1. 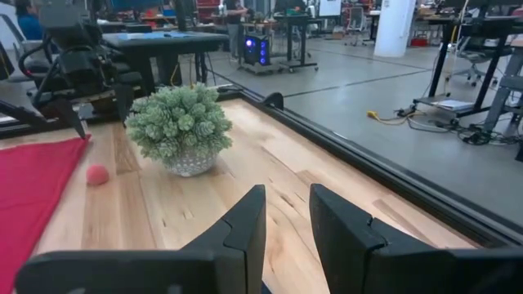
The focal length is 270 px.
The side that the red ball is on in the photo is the left.
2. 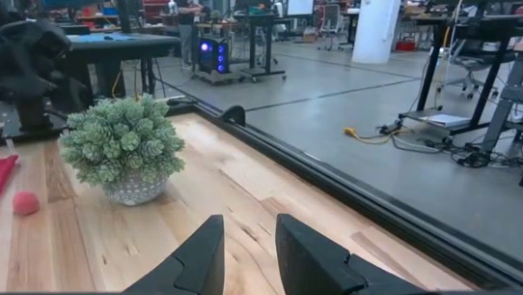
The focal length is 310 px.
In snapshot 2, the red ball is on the left.
